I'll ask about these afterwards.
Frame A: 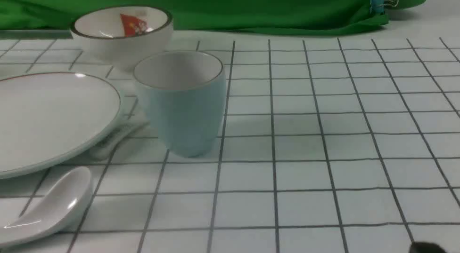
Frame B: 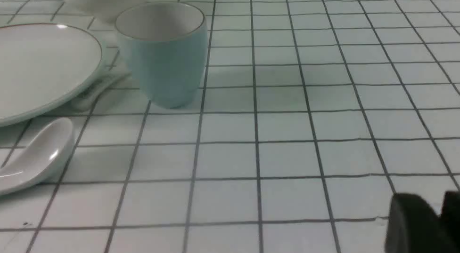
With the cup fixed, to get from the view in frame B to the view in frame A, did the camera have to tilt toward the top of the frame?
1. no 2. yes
2. yes
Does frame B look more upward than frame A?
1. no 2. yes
1. no
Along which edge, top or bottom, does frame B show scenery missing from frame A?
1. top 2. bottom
2. bottom
